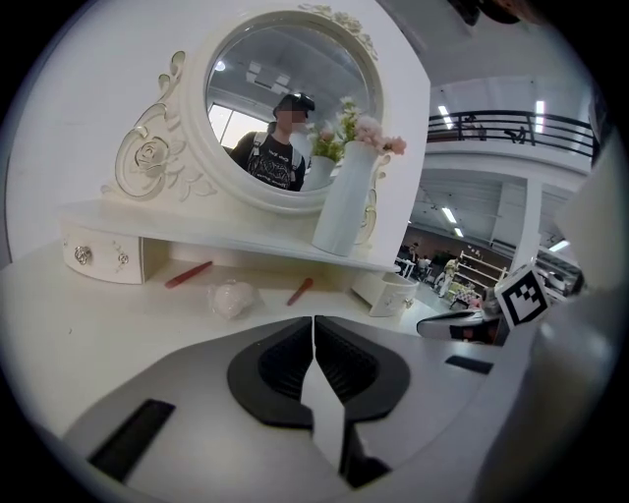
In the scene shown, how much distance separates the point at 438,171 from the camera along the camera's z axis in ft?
6.111

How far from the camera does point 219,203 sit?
25.1 centimetres

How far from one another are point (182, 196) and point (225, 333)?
0.818ft

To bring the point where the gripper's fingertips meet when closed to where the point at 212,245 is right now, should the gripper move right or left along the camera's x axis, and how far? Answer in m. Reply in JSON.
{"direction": "left", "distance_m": 0.131}

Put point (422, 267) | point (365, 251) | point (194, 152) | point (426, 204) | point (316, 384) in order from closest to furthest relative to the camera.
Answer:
point (316, 384) < point (194, 152) < point (365, 251) < point (426, 204) < point (422, 267)

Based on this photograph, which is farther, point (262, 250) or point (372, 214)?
point (372, 214)

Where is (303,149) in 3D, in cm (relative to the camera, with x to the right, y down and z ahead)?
(-2.5, -25.9, 34.1)

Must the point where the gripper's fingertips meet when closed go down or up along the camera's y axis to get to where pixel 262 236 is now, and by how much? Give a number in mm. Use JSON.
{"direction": "up", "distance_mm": 77}

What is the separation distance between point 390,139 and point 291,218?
27.5cm

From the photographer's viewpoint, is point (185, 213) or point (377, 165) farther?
point (377, 165)

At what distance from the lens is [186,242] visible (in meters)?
0.143

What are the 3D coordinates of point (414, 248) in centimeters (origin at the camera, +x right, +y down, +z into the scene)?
(316.7, -4.6, 410.6)

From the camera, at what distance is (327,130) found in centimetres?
34.3

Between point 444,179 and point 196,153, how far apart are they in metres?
3.524

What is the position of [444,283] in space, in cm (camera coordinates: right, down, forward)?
(386.1, 99.7, 344.2)

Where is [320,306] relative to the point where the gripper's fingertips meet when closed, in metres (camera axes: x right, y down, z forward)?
(0.007, 0.051, 0.153)

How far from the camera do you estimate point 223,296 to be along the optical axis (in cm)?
15.7

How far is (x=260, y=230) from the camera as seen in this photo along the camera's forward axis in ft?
0.972

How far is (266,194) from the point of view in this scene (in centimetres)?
27.1

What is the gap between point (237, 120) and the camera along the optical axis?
238 millimetres

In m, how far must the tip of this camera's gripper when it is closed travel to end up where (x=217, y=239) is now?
0.152

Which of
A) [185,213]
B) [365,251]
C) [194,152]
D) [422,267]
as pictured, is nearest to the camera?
[194,152]

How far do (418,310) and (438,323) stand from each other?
0.239 meters

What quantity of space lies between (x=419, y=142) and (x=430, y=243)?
4.480m

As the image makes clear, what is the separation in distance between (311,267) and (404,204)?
1.593ft

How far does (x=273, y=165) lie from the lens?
29.9 centimetres

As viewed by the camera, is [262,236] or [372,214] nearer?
[262,236]
